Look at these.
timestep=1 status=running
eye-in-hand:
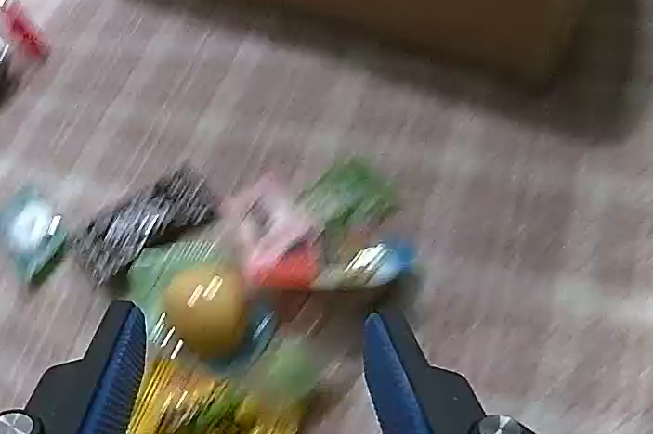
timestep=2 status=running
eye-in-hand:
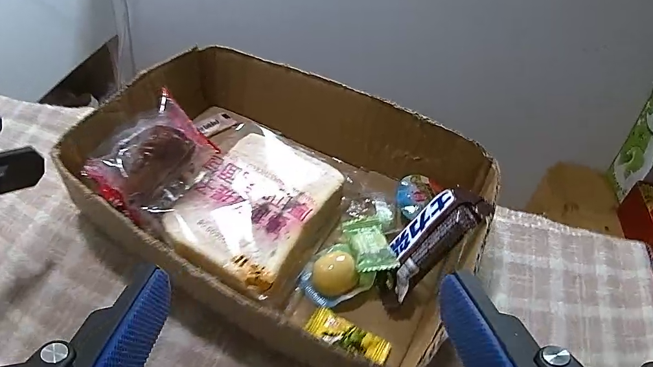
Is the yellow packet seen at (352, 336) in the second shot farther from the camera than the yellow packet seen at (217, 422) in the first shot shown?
yes
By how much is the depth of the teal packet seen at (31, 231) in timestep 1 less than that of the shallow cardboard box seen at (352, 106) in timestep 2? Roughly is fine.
7 cm
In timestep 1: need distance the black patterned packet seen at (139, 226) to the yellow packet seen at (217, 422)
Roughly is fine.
7 cm
